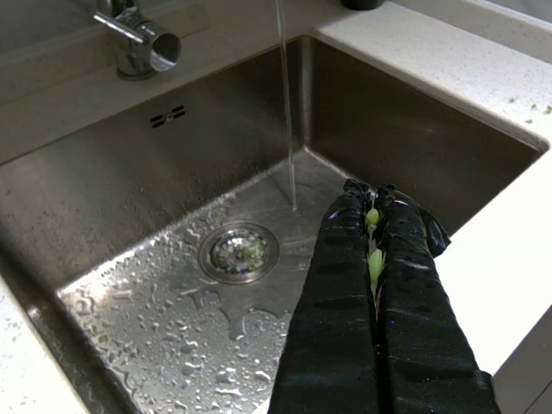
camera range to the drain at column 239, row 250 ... 27.5 in.
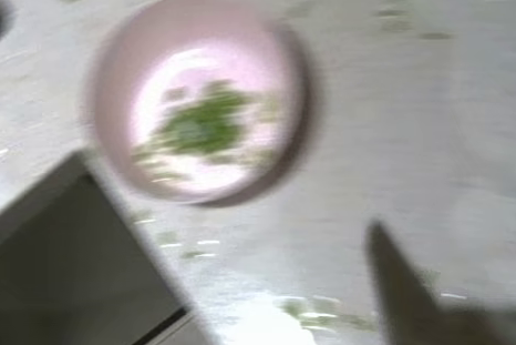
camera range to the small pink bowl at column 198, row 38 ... 17.3 in.
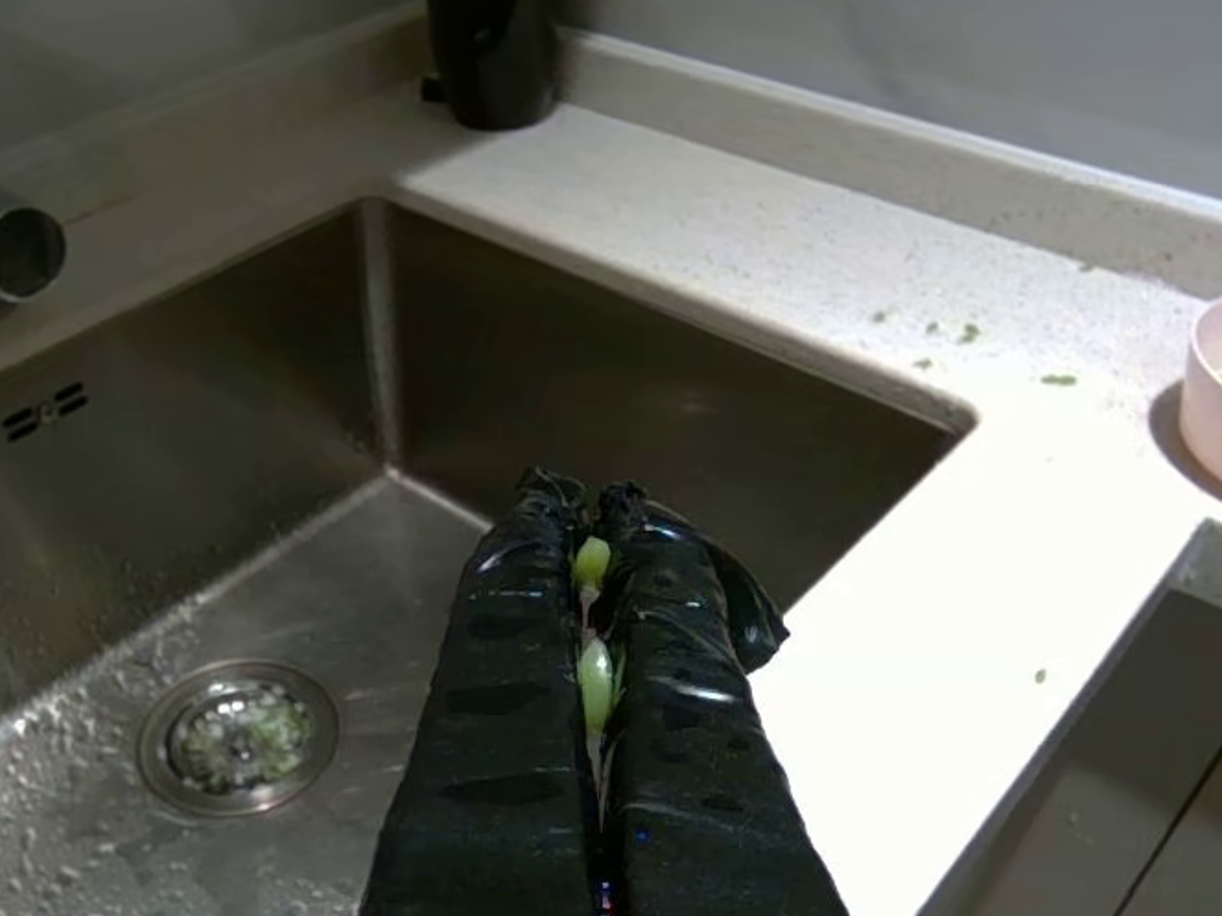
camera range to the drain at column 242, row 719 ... 28.4 in.
